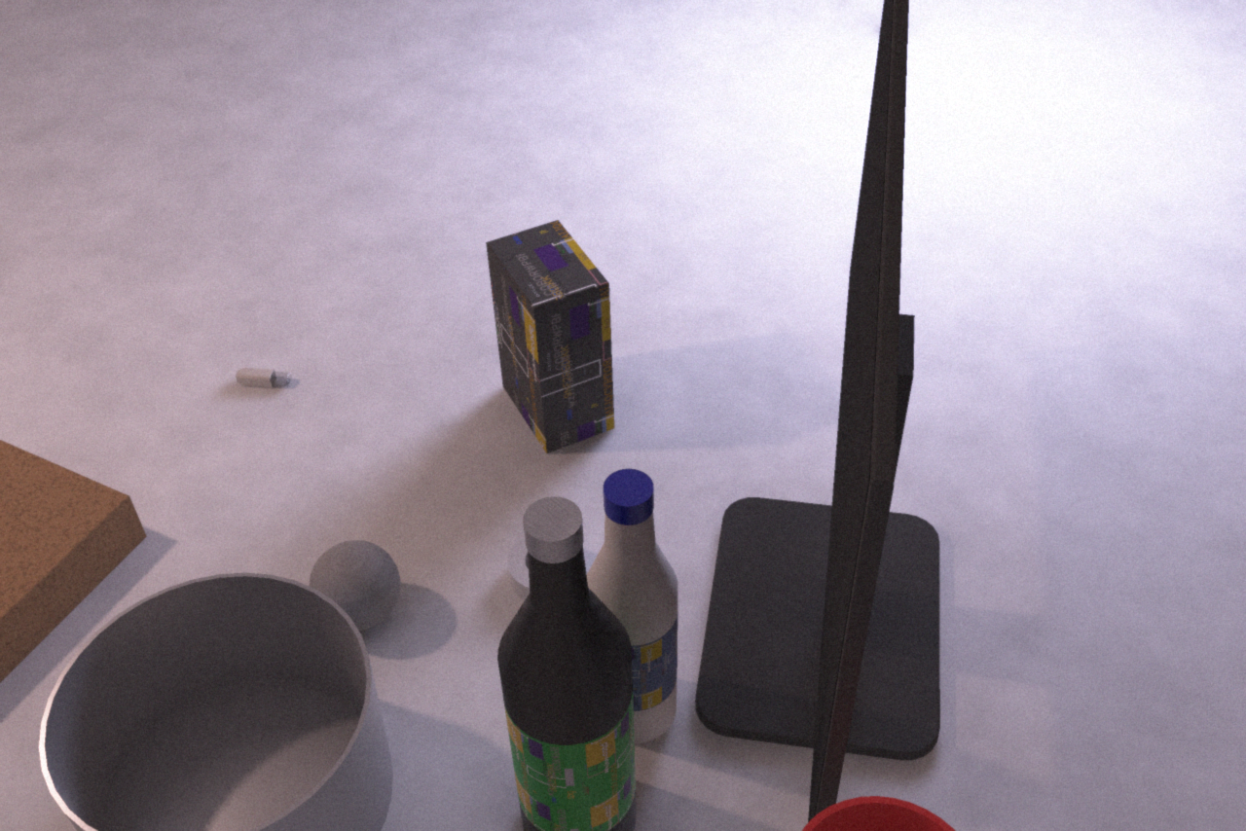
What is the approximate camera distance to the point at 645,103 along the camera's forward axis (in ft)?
4.939

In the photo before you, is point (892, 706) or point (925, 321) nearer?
point (892, 706)

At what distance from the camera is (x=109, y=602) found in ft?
3.312

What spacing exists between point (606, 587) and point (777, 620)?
209 millimetres

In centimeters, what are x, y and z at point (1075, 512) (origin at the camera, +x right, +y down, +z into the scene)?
(36.3, 7.8, 105.4)

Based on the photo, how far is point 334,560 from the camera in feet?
3.119

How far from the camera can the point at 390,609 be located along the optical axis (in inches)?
38.11

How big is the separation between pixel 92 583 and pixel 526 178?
0.626 meters

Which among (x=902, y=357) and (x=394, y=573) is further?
(x=394, y=573)

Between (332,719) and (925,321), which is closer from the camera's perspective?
(332,719)

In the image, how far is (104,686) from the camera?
2.845 feet

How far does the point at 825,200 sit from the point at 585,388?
42.1cm

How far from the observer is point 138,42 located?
163.3cm

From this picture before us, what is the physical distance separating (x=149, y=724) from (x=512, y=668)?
345mm

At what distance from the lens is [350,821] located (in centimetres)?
81.6

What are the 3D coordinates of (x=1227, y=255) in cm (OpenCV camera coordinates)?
(59.1, -15.6, 128.4)

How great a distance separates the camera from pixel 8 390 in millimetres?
1183
